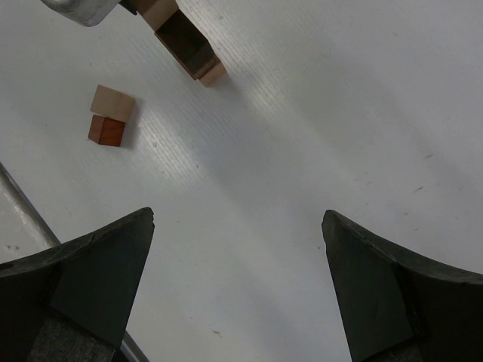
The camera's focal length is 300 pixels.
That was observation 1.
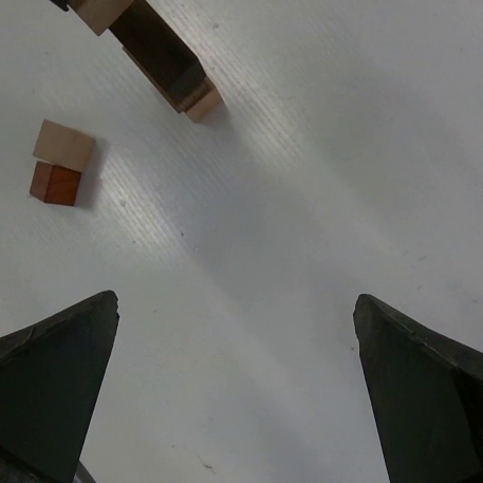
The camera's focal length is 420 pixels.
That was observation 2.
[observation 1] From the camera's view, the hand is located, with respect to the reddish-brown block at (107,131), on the right.
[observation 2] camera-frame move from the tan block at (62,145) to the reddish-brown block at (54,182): 0.3 cm left, 2.9 cm down and 0.5 cm back
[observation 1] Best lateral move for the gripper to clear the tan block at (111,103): right.
